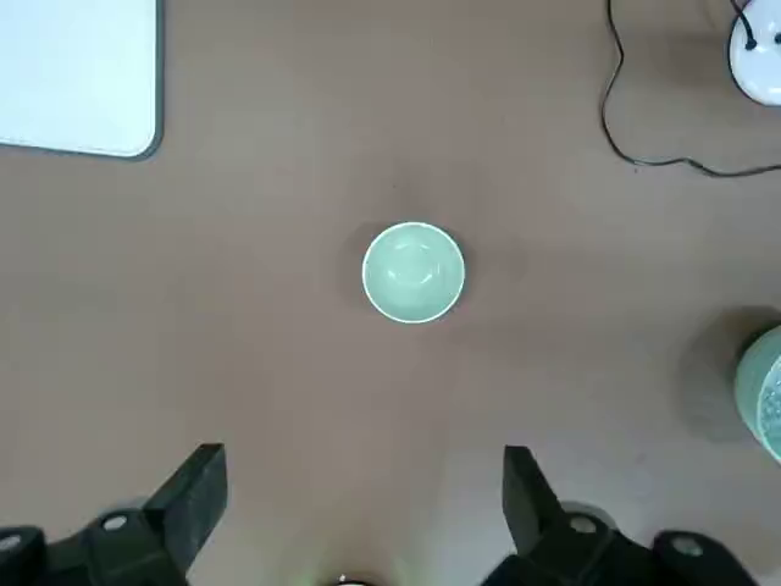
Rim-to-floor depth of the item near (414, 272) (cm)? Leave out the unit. 3.5
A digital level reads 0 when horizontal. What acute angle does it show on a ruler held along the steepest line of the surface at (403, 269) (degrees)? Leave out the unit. 3
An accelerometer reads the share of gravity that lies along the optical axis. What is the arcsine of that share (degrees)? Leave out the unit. 79
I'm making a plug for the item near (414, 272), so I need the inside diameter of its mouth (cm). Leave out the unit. 11.2
